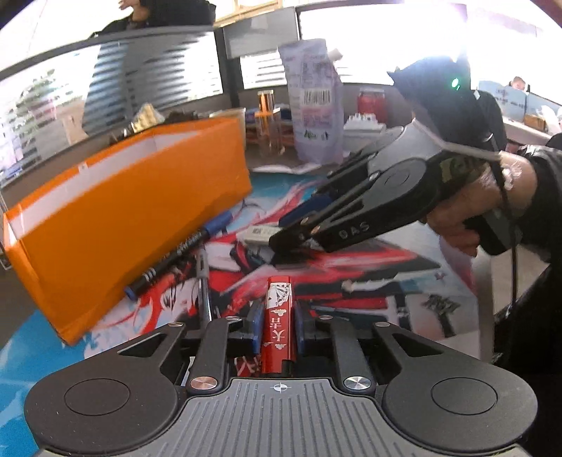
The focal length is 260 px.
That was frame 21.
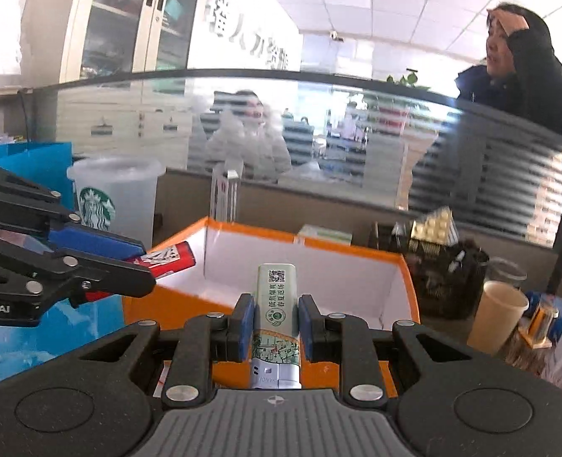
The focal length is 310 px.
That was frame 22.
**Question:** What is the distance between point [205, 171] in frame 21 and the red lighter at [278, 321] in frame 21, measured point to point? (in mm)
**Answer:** 196 millimetres or so.

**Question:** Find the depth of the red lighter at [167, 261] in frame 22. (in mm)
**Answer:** It's about 162 millimetres away.

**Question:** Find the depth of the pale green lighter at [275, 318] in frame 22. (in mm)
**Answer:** It's roughly 128 millimetres from the lens.

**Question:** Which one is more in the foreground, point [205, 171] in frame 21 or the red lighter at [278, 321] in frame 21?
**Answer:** Going with the red lighter at [278, 321] in frame 21.

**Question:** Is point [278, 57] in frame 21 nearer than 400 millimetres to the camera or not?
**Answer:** No.

